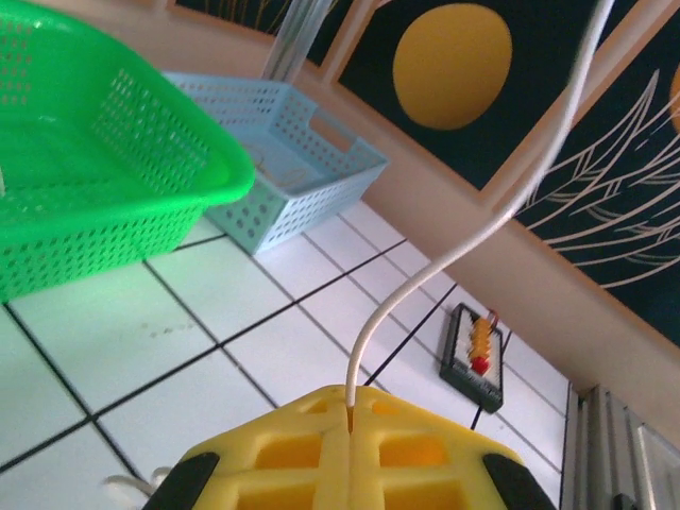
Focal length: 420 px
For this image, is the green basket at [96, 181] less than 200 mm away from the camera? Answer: No
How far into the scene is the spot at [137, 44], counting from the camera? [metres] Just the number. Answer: 0.53
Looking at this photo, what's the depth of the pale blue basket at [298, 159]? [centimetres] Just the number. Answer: 64
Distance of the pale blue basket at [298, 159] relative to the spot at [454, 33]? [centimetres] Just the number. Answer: 29
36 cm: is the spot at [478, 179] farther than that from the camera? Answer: Yes
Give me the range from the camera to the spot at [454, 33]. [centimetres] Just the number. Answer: 61
